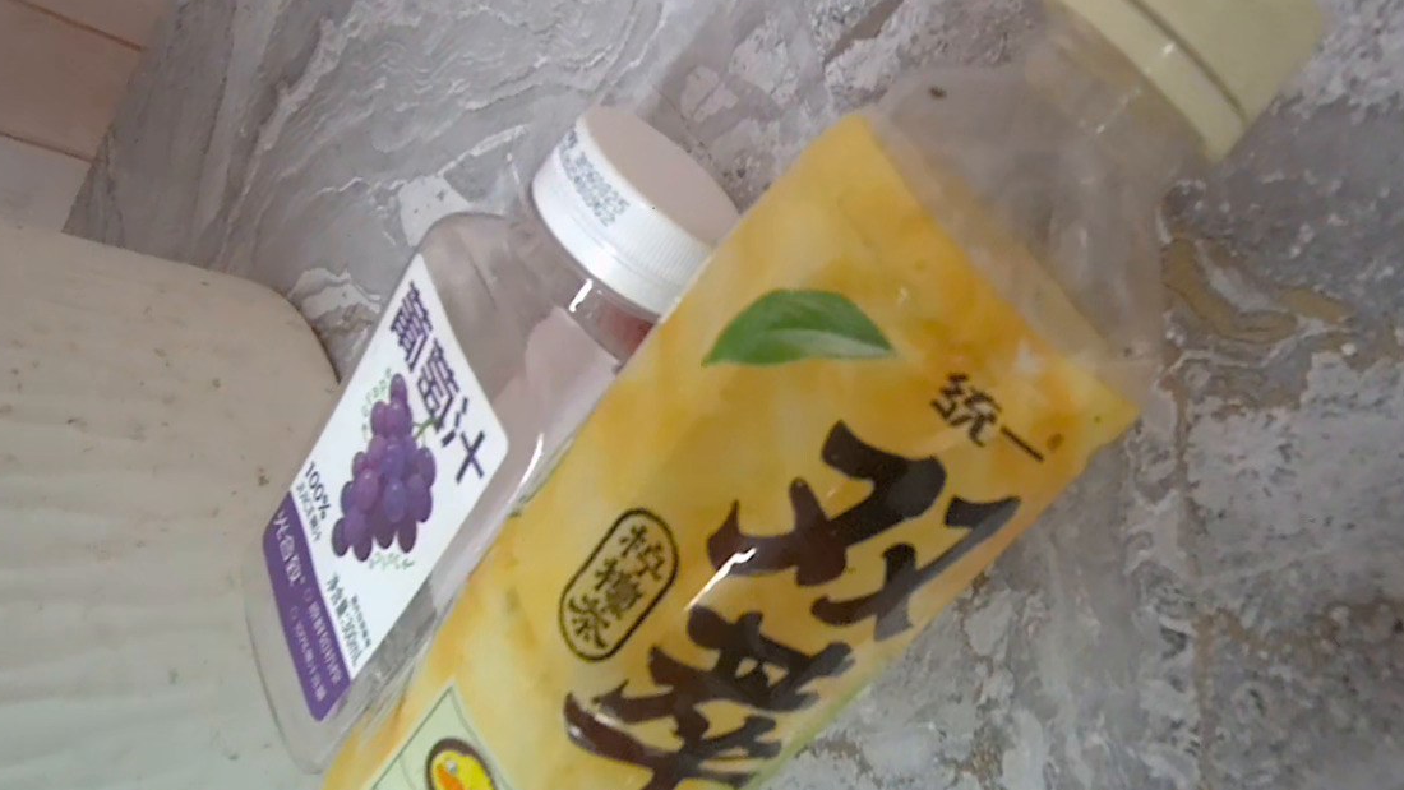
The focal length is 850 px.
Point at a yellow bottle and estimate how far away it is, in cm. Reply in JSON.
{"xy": [895, 364], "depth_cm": 9.8}
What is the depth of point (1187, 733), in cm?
13.1
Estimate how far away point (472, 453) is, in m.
0.167
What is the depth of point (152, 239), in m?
0.378
